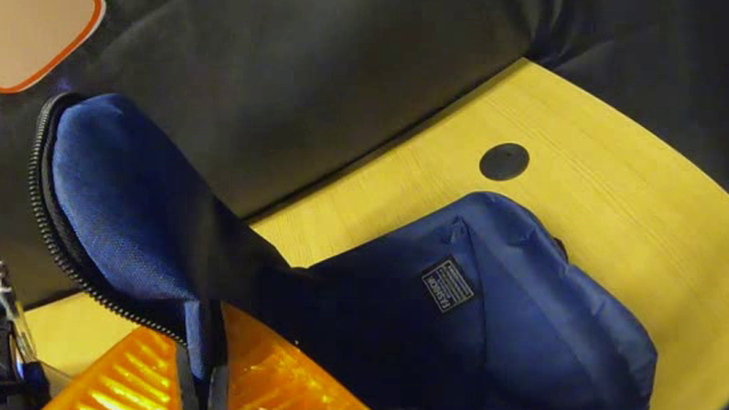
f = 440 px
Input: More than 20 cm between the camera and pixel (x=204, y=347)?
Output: Nope
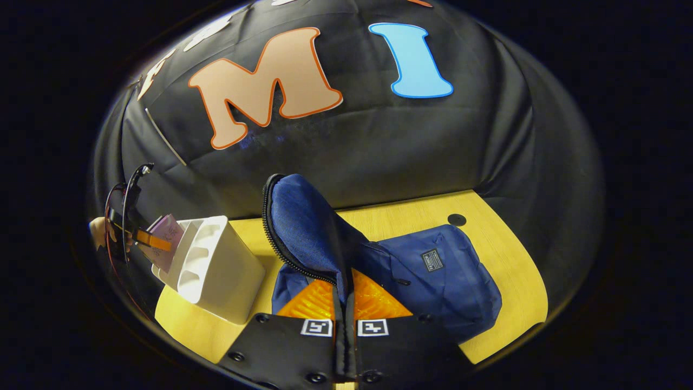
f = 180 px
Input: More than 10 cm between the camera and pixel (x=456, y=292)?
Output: Yep
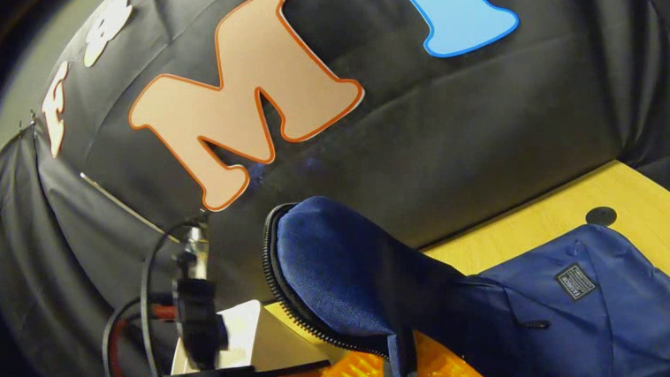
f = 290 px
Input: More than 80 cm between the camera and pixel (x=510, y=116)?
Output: Nope
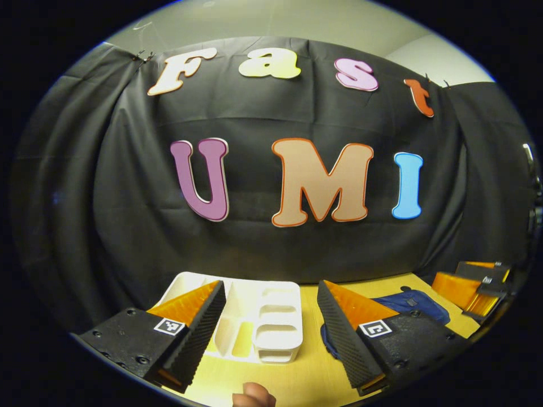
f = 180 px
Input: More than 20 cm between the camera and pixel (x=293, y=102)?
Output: Yep
